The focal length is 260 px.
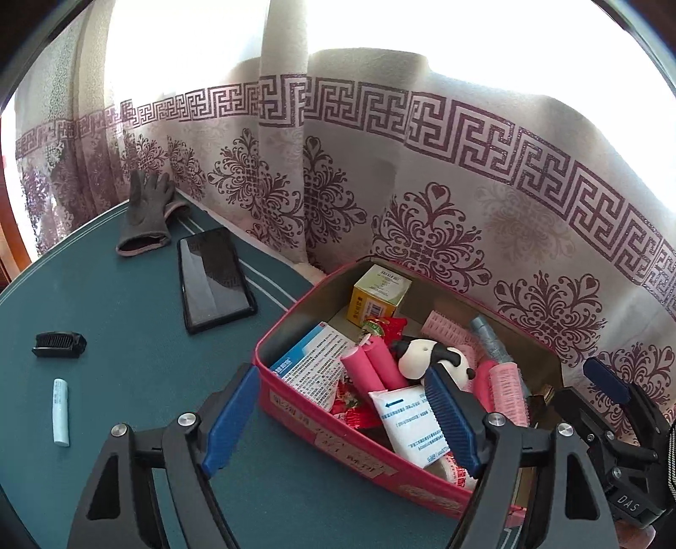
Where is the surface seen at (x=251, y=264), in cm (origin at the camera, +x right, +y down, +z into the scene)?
(-10.9, -3.9, 29.8)

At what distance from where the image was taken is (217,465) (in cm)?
6.0

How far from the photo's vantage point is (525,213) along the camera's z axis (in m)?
0.162

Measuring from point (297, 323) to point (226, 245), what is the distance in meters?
0.179

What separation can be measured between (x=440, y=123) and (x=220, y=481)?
303mm

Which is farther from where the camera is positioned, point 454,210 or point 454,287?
point 454,287

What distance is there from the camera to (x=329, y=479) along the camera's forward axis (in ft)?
0.513

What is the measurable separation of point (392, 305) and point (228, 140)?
0.316 meters

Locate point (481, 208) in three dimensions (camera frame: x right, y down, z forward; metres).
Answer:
(0.112, -0.071, 0.179)

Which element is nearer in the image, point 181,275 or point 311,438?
point 311,438

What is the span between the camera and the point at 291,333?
19.6cm

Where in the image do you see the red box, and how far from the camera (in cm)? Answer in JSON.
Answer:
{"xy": [338, 427], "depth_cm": 12.8}

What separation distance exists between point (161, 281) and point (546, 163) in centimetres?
40.2

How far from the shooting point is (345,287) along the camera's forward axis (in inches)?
10.08

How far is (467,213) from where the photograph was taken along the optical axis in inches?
7.31

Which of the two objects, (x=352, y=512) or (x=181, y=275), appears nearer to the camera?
(x=352, y=512)

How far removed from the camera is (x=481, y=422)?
70 millimetres

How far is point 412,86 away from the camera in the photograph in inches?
5.97
